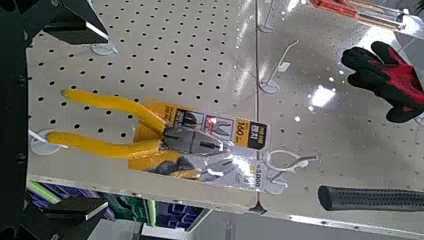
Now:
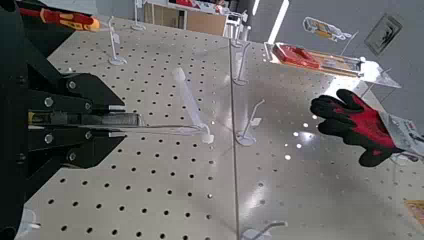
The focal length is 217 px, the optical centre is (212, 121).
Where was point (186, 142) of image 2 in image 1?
[209, 84]
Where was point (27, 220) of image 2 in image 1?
hidden
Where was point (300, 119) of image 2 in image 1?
[326, 72]
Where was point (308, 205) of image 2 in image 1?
[328, 154]
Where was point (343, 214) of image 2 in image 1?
[361, 166]
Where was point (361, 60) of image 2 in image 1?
[404, 12]
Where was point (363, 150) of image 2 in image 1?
[390, 107]
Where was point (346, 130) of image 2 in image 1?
[378, 83]
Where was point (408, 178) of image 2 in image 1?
out of view
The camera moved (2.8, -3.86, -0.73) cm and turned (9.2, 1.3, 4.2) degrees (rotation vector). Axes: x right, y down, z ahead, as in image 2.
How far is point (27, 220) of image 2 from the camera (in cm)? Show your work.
In image 1: hidden, so can't triangulate
Depth by eye ~ 25.0 cm
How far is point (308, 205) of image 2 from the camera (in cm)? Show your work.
In image 1: (328, 154)
Lens distortion: small
Corrected for the turn = (328, 154) rotated by (-9.2, -1.3, -4.2) degrees = (329, 181)
Shift in y = 181 - 205 = -24 px
Pixels from centre = 181 - 121 = 60 px
Depth = (focal length * move down - pixels from centre * move ahead) / shift = (217 * (-3.86) - 60 * (-0.73)) / (-24) = (-837.62 - (-43.8)) / (-24) = -793.82 / (-24) = 33.1 cm
